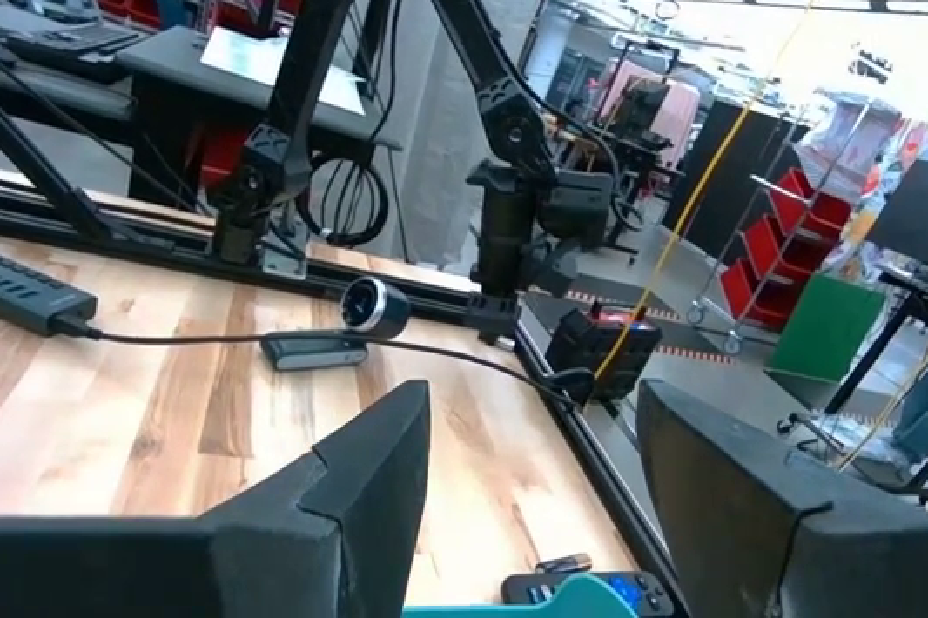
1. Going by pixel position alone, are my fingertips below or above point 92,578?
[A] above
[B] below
[A] above
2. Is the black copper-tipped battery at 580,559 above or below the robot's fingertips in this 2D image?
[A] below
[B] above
[A] below
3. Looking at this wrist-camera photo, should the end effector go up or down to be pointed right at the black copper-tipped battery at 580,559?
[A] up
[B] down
[B] down
